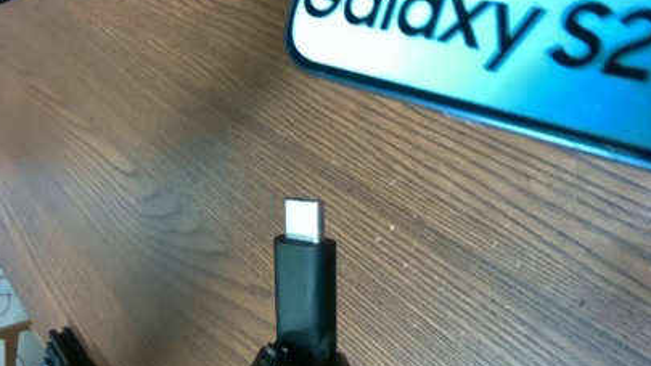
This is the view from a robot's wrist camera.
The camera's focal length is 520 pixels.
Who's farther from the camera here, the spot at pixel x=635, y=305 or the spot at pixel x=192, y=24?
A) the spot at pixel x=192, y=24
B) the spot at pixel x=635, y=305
A) the spot at pixel x=192, y=24
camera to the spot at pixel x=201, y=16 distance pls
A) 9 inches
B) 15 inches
B) 15 inches
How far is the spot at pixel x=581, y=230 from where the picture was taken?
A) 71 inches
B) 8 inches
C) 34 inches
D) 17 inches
B) 8 inches
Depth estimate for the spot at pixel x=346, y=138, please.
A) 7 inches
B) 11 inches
B) 11 inches
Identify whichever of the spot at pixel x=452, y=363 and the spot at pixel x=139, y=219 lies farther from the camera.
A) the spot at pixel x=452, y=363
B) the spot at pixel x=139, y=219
B) the spot at pixel x=139, y=219
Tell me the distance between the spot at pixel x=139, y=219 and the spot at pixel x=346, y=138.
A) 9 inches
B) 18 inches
A) 9 inches
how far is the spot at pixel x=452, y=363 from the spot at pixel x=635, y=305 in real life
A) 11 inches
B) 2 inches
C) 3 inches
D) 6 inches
C) 3 inches
